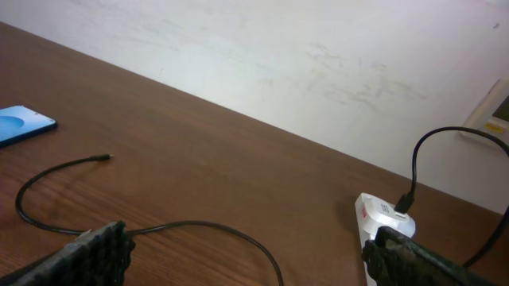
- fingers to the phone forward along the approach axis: 26.2 cm
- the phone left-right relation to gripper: Left
